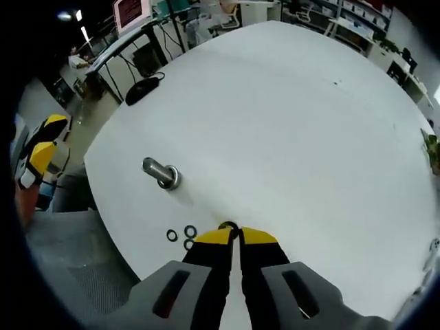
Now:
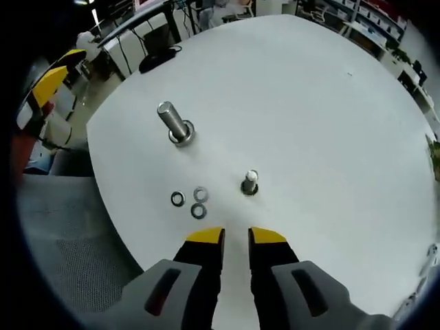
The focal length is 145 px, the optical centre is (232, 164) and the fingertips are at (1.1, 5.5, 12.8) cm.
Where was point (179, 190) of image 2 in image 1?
[173, 229]
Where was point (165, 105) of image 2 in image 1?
[148, 161]
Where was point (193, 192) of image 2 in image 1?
[184, 230]
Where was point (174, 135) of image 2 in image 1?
[162, 181]
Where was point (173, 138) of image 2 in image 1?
[161, 183]
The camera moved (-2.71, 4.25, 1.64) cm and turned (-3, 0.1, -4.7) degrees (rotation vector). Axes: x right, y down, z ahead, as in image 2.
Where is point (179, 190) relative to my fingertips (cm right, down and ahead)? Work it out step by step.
Match in image 1: (173, 229)
Lens distortion: too large to triangulate
Estimated depth ~ 17.1 cm
Right of the camera ~ -6.6 cm
Down from the camera ~ 3.2 cm
Offset = (right, down, depth) - fingertips = (-6.6, 3.2, 17.1) - (1.1, 5.5, 12.8) = (-7.7, -2.3, 4.3) cm
Would the fingertips close on that exact spot? no
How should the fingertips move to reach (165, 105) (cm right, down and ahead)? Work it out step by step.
Match in image 1: (148, 161)
Lens distortion: too large to triangulate
Estimated depth ~ 13.3 cm
Right of the camera ~ -7.1 cm
Down from the camera ~ -6.2 cm
Offset = (right, down, depth) - fingertips = (-7.1, -6.2, 13.3) - (1.1, 5.5, 12.8) = (-8.2, -11.7, 0.5) cm
Would the fingertips close on that exact spot? no
